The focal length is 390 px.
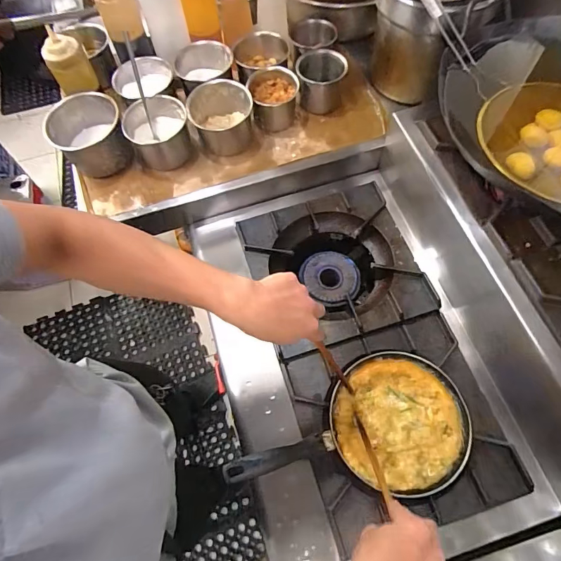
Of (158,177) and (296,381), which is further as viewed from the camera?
(158,177)

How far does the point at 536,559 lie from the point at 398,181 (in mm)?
670

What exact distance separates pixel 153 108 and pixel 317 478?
0.724 metres

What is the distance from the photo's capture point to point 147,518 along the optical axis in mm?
369

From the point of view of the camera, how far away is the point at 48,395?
1.101 ft

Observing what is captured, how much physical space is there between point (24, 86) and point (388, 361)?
2.210 meters

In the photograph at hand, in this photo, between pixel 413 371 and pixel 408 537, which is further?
pixel 413 371

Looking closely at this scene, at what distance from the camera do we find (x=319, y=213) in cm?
80.5

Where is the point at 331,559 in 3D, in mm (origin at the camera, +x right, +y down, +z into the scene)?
(73, 396, 562)

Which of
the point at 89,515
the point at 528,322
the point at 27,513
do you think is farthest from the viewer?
the point at 528,322

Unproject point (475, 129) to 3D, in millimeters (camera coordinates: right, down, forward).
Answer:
(314, -243, 637)

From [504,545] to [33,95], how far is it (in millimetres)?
2404

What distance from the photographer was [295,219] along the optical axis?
2.626 feet

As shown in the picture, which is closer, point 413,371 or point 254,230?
point 413,371

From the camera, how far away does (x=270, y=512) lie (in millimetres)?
591

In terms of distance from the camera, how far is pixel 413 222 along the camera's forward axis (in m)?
0.823

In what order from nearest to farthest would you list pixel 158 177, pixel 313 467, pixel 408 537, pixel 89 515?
pixel 89 515 → pixel 408 537 → pixel 313 467 → pixel 158 177

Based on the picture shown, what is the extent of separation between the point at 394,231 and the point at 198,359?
2.948ft

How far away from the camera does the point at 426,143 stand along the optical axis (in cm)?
68.3

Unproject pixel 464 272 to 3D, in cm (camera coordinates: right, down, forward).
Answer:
(35.1, -1.5, 75.6)

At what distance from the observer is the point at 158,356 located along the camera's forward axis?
1.419 metres

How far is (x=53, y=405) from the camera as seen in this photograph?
33.8 centimetres

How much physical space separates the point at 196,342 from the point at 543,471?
42.71 inches
